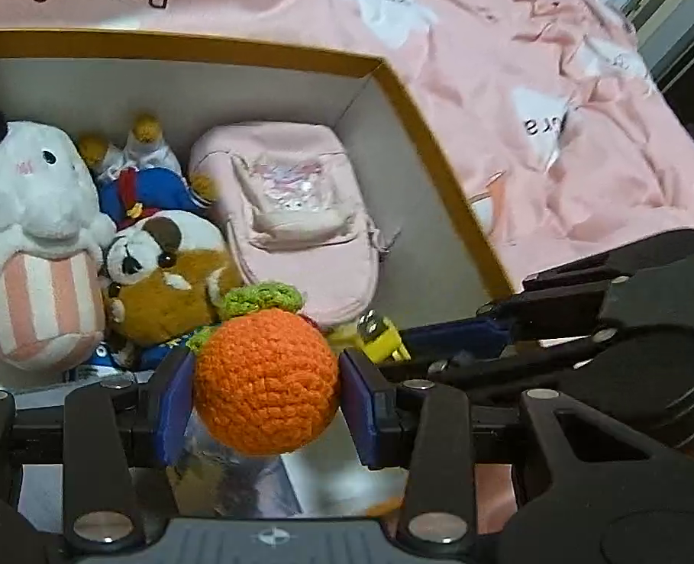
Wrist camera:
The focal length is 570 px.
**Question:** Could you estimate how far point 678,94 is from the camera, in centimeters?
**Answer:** 186.8

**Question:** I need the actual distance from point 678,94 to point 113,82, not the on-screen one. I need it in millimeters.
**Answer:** 2246

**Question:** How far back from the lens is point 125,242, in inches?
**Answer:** 9.7

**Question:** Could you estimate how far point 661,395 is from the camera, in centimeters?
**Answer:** 13.0

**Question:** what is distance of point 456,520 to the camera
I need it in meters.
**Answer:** 0.066

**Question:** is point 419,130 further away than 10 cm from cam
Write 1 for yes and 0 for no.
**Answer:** 1

